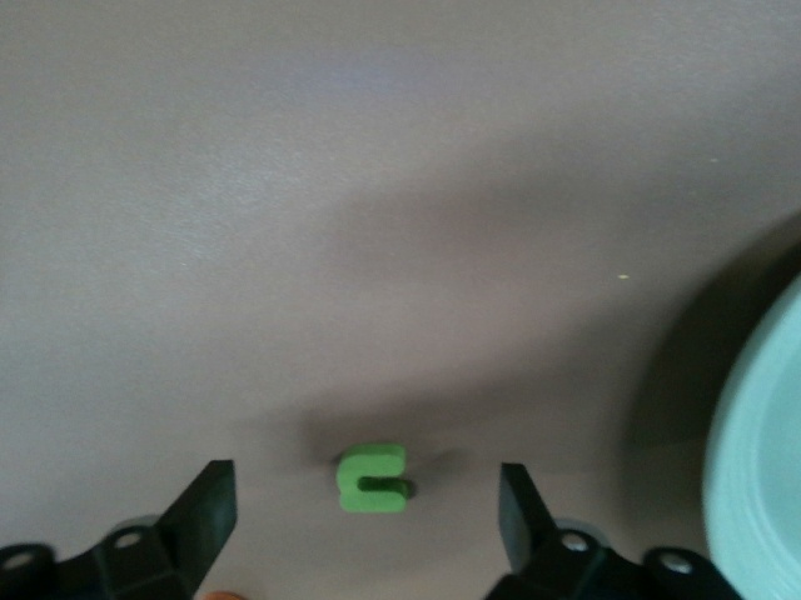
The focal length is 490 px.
**Question:** left shift needed to align gripper with the blue plate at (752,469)?
A: No B: Yes
**Answer:** A: No

**Question:** In the wrist cam, what up/down offset separates the end effector's pointing axis from the blue plate (metres)?
**Answer:** up 0.006 m

